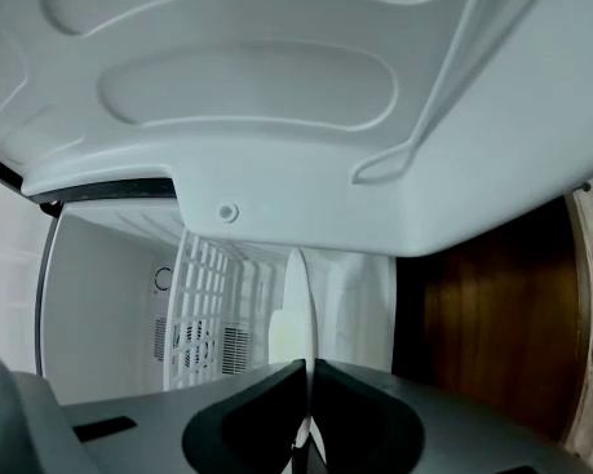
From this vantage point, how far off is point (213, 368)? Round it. 30 centimeters.
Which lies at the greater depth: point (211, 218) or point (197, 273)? Point (197, 273).
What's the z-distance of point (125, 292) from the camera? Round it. 32 centimeters.
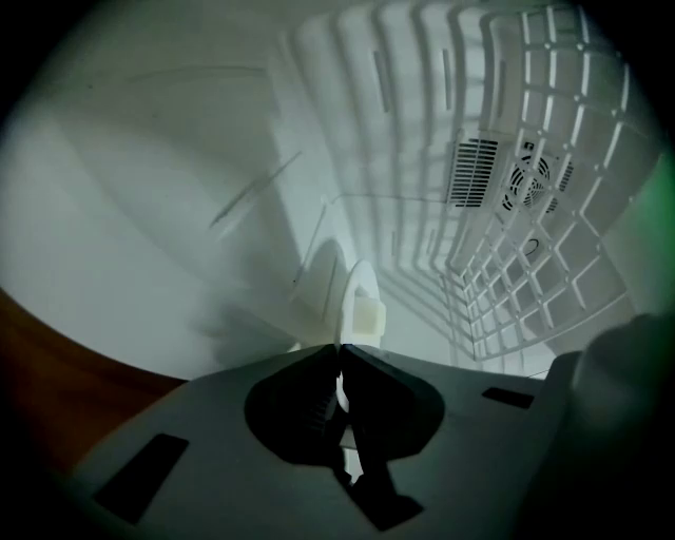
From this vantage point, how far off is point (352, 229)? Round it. 24 centimeters.
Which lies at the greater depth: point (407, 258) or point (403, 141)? Point (407, 258).
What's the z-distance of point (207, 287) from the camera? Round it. 6 centimeters.
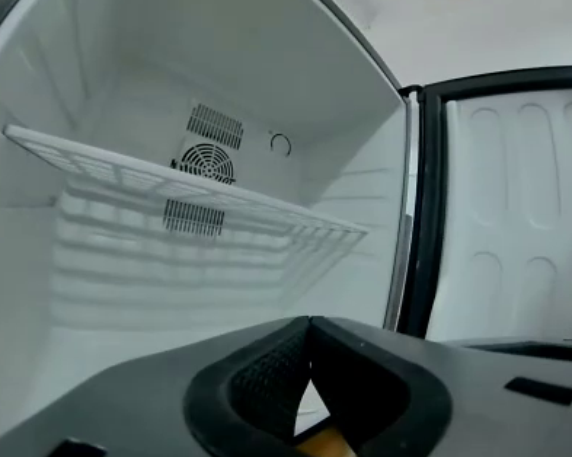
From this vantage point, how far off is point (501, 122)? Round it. 21 centimeters.
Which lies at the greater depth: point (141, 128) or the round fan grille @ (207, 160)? The round fan grille @ (207, 160).
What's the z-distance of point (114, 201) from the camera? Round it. 28 centimeters.
